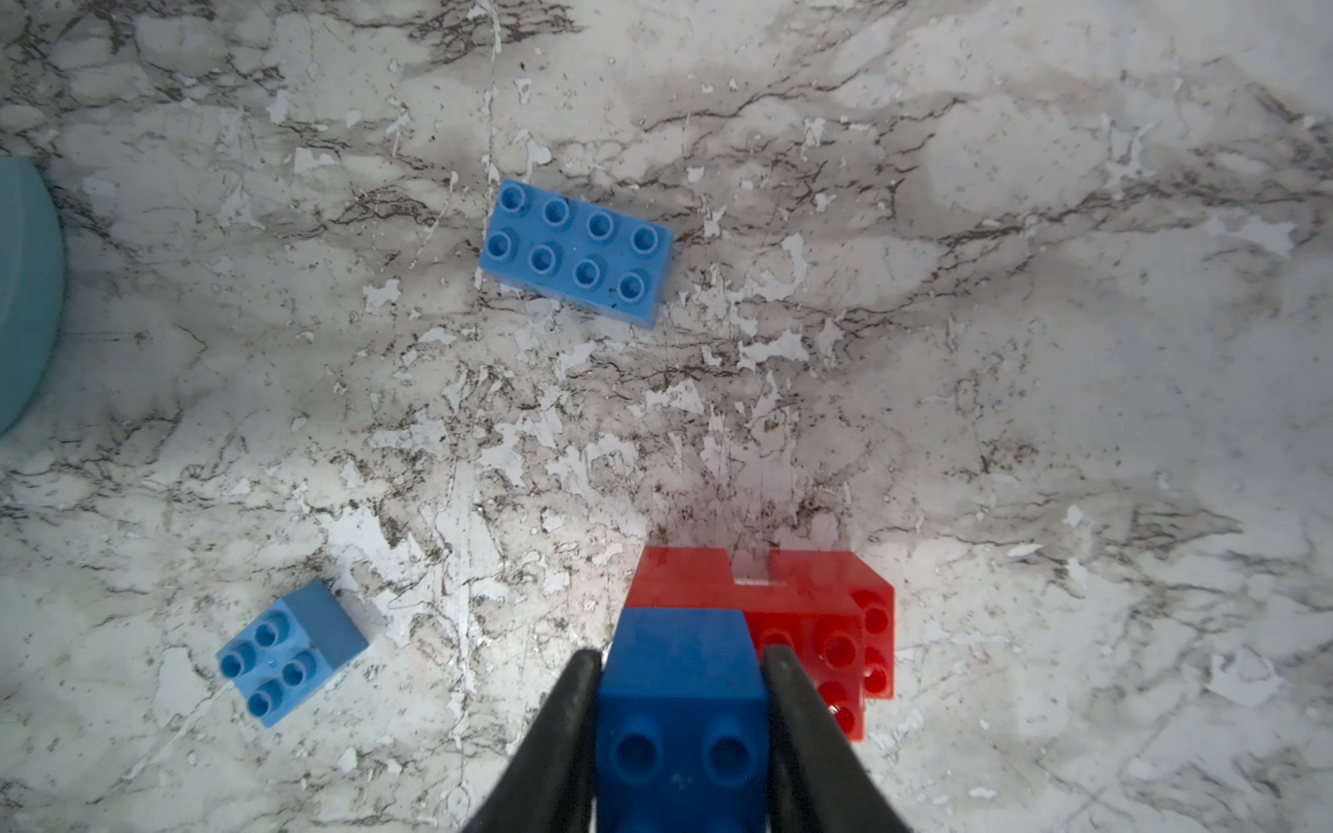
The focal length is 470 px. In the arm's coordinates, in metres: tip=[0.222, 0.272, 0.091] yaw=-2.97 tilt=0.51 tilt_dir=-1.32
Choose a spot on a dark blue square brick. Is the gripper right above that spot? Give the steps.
Dark blue square brick: at (682, 693)
Going straight down, the gripper lands at: (672, 681)
Offset right in the image ~ 0.003 m
Offset up in the image ~ 0.009 m (measured parallel to the ground, though from here the point appears below the landing spot)
Image right, in the arm's axes = (cos(yaw), sin(yaw)) = (cos(-2.97), sin(-2.97)) = (-0.985, -0.171)
Image up, in the arm's axes = (-sin(yaw), cos(yaw)) = (0.171, -0.985)
Move = offset right * image right + offset up * image up = 0.003 * (-0.985, -0.171) + 0.009 * (0.171, -0.985) = (-0.001, -0.009) m
Target = tip + move = (0.222, 0.272) + (-0.001, -0.009) = (0.221, 0.263) m
Distance to move = sqrt((-0.001)**2 + (-0.009)**2) = 0.009 m
Lined up (within 0.02 m)? 0.009 < 0.02, so yes
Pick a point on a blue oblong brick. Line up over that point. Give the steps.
Blue oblong brick: at (577, 252)
Going straight down, the gripper lands at: (672, 681)
Offset right in the image ~ -0.036 m
Offset up in the image ~ 0.107 m
Image right, in the arm's axes = (cos(yaw), sin(yaw)) = (cos(-2.97), sin(-2.97)) = (-0.985, -0.171)
Image up, in the arm's axes = (-sin(yaw), cos(yaw)) = (0.171, -0.985)
Move = offset right * image right + offset up * image up = -0.036 * (-0.985, -0.171) + 0.107 * (0.171, -0.985) = (0.054, -0.099) m
Target = tip + move = (0.222, 0.272) + (0.054, -0.099) = (0.276, 0.173) m
Distance to move = sqrt(0.054**2 + (-0.099)**2) = 0.113 m
Lined up to begin with (within 0.02 m)? 0.113 >= 0.02, so no
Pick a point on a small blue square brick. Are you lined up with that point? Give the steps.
Small blue square brick: at (291, 653)
Going straight down, the gripper lands at: (672, 681)
Offset right in the image ~ -0.140 m
Offset up in the image ~ -0.027 m (measured parallel to the ground, though from here the point appears above the landing spot)
Image right, in the arm's axes = (cos(yaw), sin(yaw)) = (cos(-2.97), sin(-2.97)) = (-0.985, -0.171)
Image up, in the arm's axes = (-sin(yaw), cos(yaw)) = (0.171, -0.985)
Move = offset right * image right + offset up * image up = -0.140 * (-0.985, -0.171) + (-0.027) * (0.171, -0.985) = (0.133, 0.051) m
Target = tip + move = (0.222, 0.272) + (0.133, 0.051) = (0.355, 0.323) m
Distance to move = sqrt(0.133**2 + 0.051**2) = 0.142 m
Lined up (within 0.02 m)? 0.142 >= 0.02, so no
